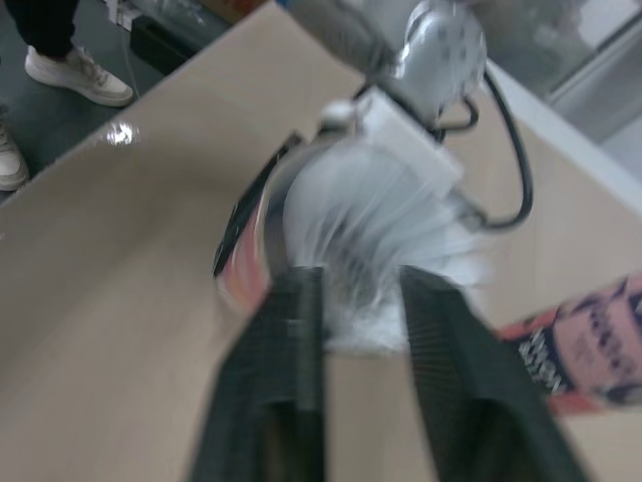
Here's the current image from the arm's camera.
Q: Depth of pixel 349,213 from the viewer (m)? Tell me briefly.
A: The distance from the camera to pixel 349,213 is 0.127 m.
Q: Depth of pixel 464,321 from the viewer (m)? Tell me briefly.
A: The distance from the camera to pixel 464,321 is 0.071 m.
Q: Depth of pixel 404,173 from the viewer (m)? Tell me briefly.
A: The distance from the camera to pixel 404,173 is 0.139 m.
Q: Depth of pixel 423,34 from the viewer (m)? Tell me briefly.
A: The distance from the camera to pixel 423,34 is 0.202 m.
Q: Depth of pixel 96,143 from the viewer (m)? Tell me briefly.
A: The distance from the camera to pixel 96,143 is 0.232 m.
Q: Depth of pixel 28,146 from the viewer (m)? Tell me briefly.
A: The distance from the camera to pixel 28,146 is 0.925 m.
